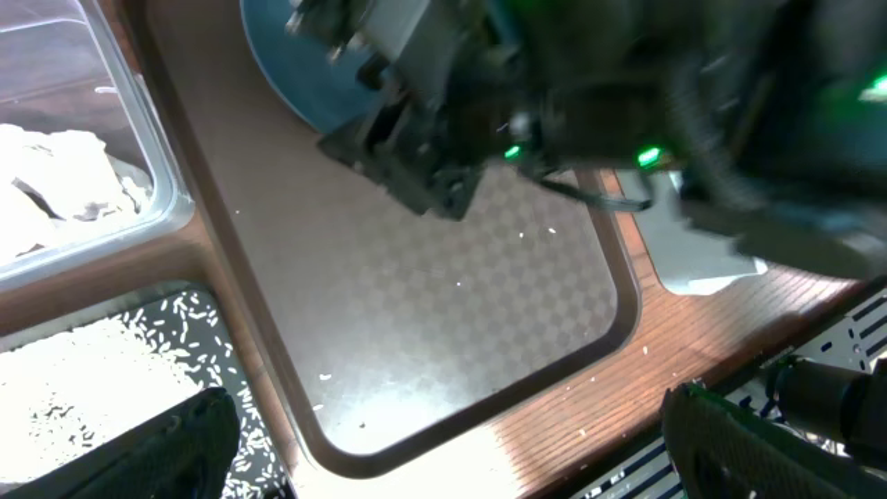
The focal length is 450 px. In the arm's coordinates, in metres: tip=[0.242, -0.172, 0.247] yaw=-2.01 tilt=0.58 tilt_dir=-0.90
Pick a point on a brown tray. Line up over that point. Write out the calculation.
Brown tray: pixel (430, 316)
Spot straight below the gripper: (349, 313)
Offset right in the picture ≈ 0.061 m
Offset up in the picture ≈ -0.003 m
Picture right, in the arm's axes = (cos(yaw), sin(yaw)) = (cos(-2.01), sin(-2.01)) = (-0.425, -0.905)
Picture up, in the arm's axes = (-sin(yaw), cos(yaw)) = (0.905, -0.425)
Move = offset right · picture right + offset up · picture up = 0.061 · (-0.425, -0.905) + (-0.003) · (0.905, -0.425) = (-0.029, -0.054) m
Goal = tip + move = (0.242, -0.172) + (-0.029, -0.054) = (0.213, -0.226) m
Length of the move = √((-0.029)² + (-0.054)²) = 0.061 m
Lined up before the move (within 0.02 m)? 0.061 ≥ 0.02, so no
